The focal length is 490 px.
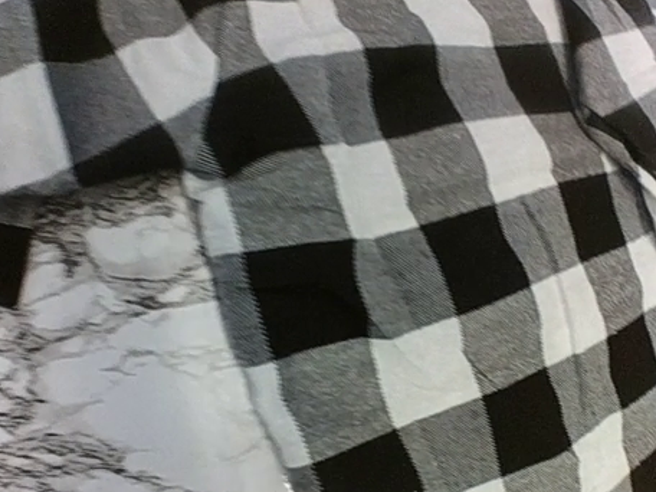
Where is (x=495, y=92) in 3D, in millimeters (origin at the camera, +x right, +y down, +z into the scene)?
(79, -74, 214)

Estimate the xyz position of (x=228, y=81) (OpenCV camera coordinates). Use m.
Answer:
(-0.038, -0.061, 0.172)

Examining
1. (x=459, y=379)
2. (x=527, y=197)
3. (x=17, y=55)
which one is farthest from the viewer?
(x=527, y=197)

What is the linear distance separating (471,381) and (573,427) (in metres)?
0.061

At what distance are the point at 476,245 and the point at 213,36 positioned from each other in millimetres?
137

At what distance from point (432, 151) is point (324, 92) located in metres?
0.051

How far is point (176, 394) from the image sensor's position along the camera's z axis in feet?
0.519

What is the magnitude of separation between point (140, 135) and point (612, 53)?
0.239m

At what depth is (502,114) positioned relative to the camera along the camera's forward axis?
0.696ft

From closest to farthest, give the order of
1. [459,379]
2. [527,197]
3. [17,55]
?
[17,55], [459,379], [527,197]

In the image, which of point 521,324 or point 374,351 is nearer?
point 374,351

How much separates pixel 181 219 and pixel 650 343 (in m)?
0.234

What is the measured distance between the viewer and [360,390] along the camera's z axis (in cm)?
16.7

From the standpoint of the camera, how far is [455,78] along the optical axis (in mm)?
210

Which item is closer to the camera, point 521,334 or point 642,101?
point 521,334

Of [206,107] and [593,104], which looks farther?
[593,104]

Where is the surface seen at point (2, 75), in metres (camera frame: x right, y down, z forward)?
(-0.111, -0.059, 0.133)

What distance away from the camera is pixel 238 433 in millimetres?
157

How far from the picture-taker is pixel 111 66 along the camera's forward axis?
0.163 metres

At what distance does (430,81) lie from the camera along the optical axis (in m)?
0.205

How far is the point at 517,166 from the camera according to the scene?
20.7 centimetres

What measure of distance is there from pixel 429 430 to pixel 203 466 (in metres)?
0.085

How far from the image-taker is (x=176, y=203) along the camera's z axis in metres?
0.171
